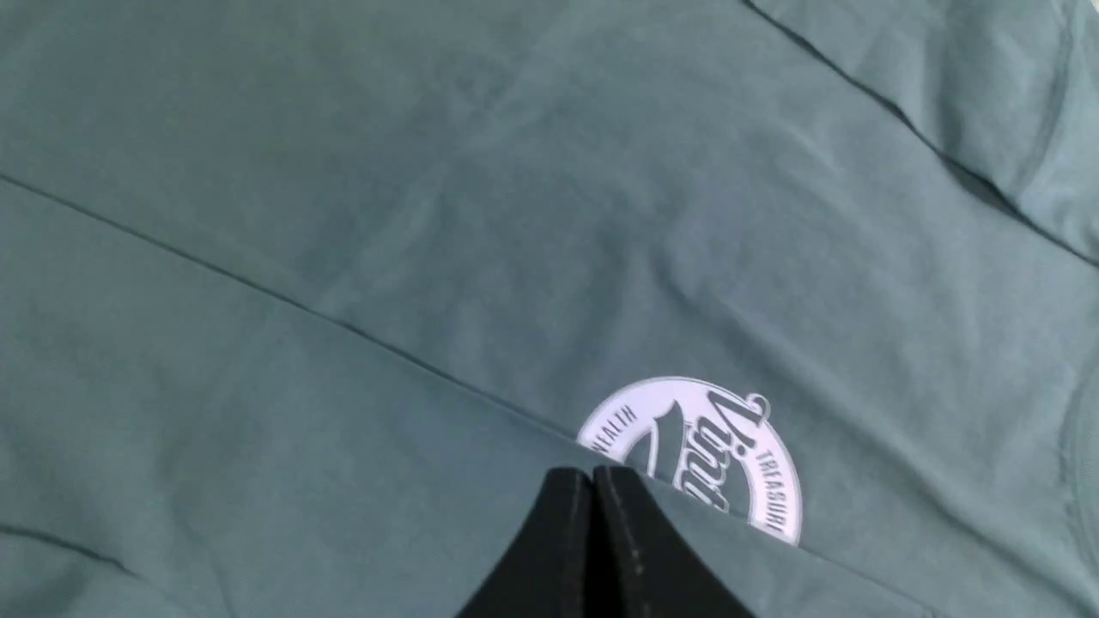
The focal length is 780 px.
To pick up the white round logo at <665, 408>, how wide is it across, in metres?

0.041

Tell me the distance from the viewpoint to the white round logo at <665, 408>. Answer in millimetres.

285

